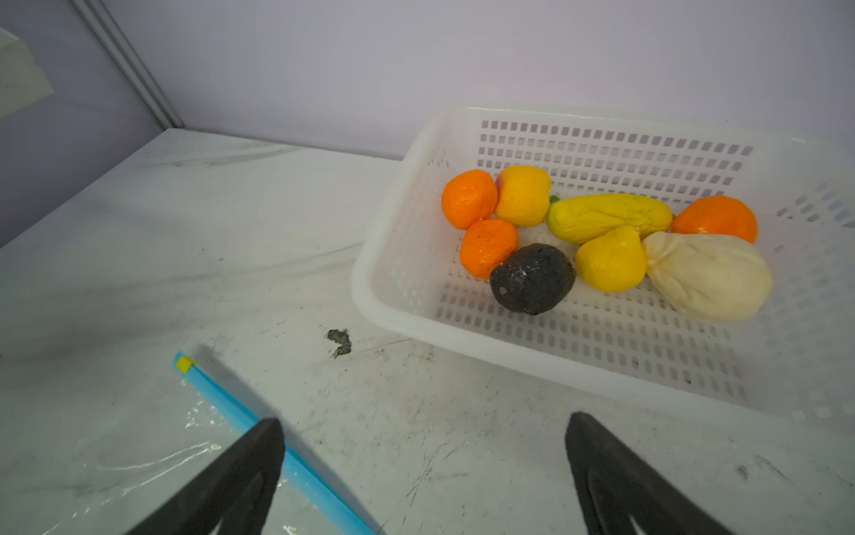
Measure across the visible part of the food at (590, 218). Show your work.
Real size ≈ 11.7 cm
Opposite edges: (547, 224), (669, 209)
Apparent size = sqrt((669 - 547)^2 + (224 - 209)^2) = 123 px
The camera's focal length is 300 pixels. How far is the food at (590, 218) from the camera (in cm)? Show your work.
Distance = focal length * real size / apparent size = 300 * 11.7 / 123 = 28.5 cm
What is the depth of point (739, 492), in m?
0.21
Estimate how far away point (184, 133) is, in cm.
56.1
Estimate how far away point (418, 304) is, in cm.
28.4
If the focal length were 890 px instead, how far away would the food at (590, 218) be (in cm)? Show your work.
Distance = focal length * real size / apparent size = 890 * 11.7 / 123 = 84.7 cm
